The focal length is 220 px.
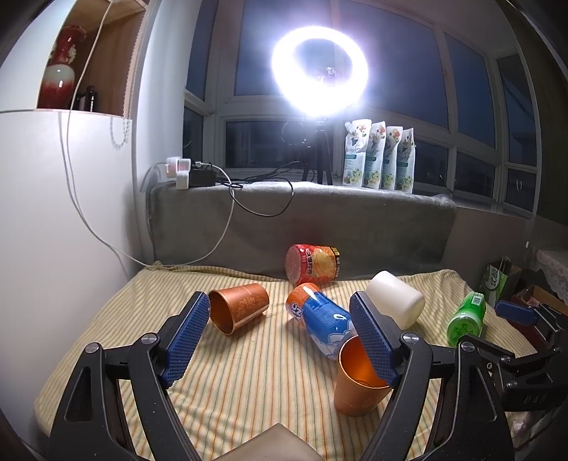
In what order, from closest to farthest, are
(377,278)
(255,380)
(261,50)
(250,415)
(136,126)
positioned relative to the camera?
(250,415)
(255,380)
(377,278)
(136,126)
(261,50)

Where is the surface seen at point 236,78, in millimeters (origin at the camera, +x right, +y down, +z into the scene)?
(-253, -928, 1025)

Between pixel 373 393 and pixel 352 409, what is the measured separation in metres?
0.049

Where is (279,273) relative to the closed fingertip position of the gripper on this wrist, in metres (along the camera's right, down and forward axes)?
(-0.001, 0.054, 0.379)

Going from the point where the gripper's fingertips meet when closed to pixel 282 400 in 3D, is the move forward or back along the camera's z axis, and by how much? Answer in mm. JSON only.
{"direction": "forward", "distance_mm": 71}

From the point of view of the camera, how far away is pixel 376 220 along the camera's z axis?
1.621ft

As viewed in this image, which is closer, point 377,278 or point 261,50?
point 377,278

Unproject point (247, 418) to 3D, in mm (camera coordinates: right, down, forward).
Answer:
(-35, 200, 174)

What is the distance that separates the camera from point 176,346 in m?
0.073

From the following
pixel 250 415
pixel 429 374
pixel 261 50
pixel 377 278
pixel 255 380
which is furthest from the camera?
pixel 261 50

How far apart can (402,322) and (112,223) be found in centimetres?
62.2

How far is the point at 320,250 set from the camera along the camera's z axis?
0.447 m

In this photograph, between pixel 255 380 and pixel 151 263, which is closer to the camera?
pixel 255 380

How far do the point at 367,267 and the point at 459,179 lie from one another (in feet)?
4.492

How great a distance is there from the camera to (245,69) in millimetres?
1007

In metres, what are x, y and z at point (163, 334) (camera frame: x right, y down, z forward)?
(-0.049, 0.041, 0.076)

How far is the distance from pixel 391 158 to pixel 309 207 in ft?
1.225

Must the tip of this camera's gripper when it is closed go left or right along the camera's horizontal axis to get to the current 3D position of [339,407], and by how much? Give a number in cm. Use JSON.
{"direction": "right", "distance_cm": 6.6}

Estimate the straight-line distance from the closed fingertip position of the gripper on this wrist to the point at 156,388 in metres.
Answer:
0.092

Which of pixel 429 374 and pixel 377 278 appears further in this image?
pixel 377 278

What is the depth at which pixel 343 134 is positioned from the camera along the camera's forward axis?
1144 millimetres

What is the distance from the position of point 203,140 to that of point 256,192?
0.837 m

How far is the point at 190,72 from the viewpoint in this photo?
2.615 ft

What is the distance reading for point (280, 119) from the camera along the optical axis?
3.693 ft

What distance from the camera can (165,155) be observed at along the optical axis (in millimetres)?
614

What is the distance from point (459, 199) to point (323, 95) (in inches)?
55.60

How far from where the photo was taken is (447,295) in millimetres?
370
